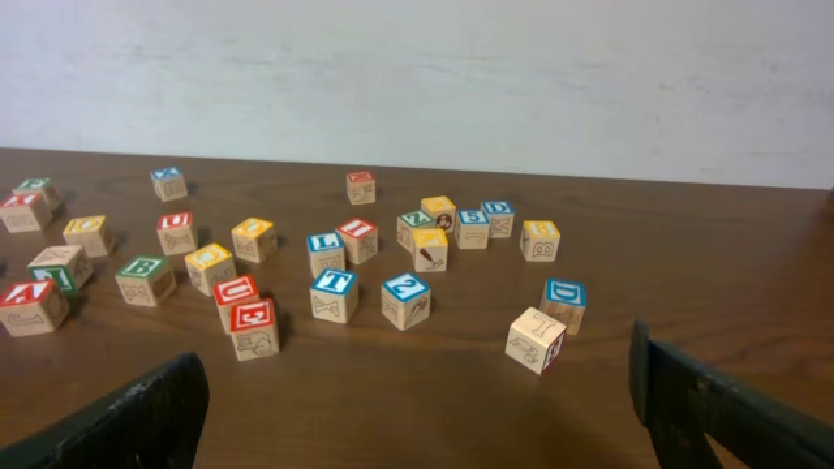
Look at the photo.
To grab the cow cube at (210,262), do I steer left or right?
Left for the cow cube at (210,262).

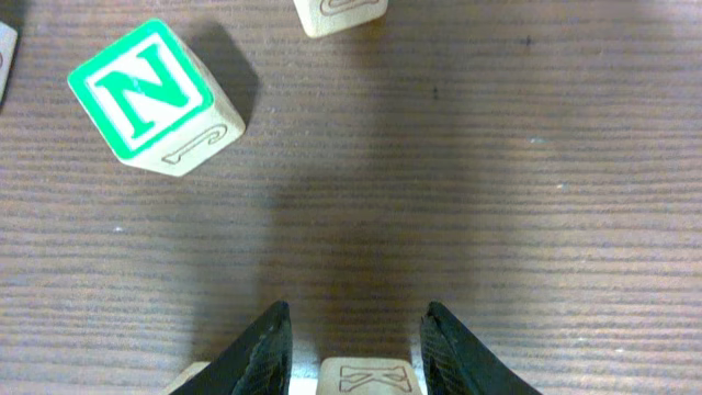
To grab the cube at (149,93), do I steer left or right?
Left for the cube at (149,93).

